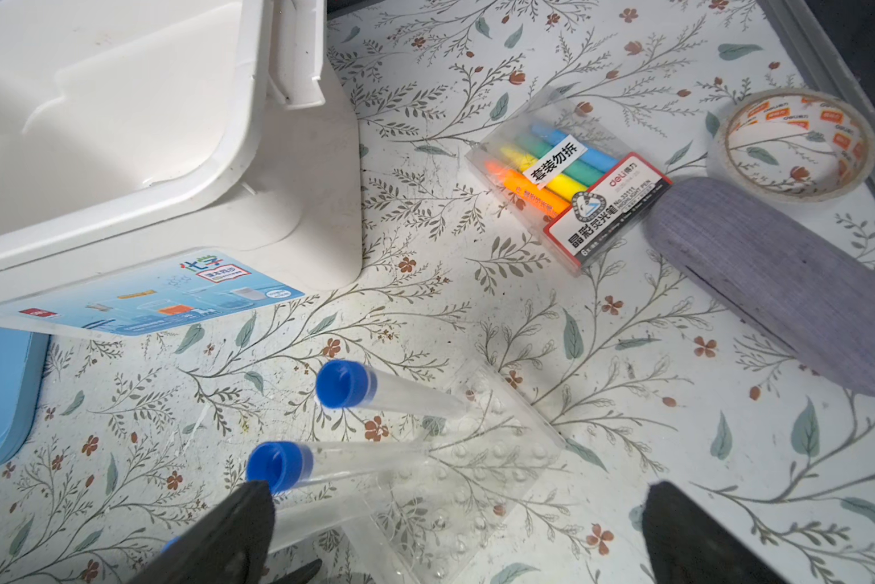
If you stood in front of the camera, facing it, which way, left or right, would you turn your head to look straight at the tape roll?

left

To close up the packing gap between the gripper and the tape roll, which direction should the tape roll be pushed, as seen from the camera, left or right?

left

